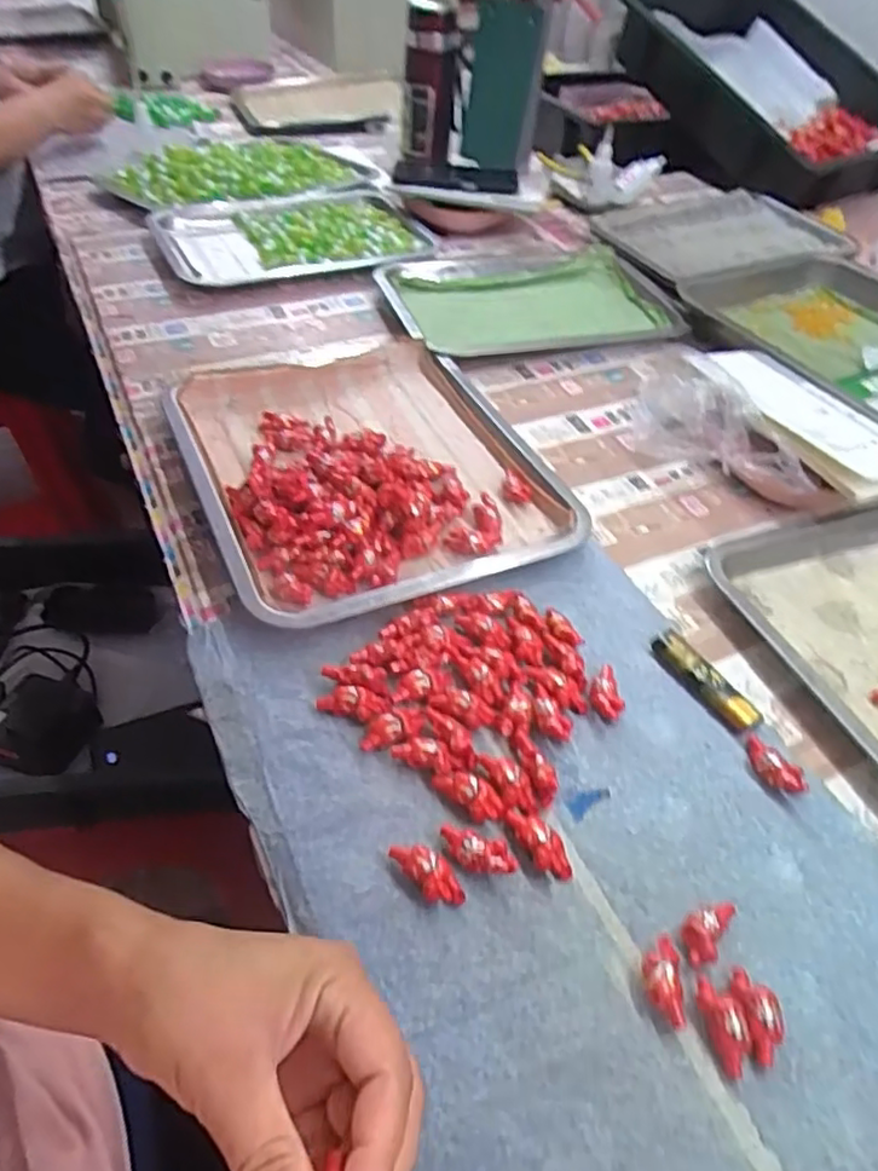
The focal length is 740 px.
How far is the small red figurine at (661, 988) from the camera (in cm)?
34.5
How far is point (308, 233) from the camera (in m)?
0.896
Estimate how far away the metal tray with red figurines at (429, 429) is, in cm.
59.6
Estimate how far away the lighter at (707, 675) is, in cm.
47.2
